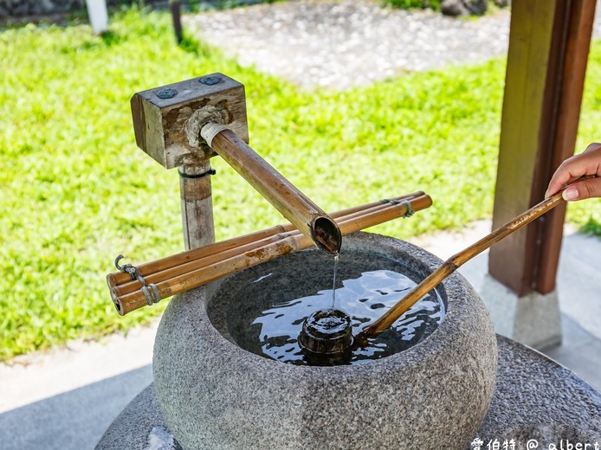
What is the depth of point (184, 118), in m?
2.188
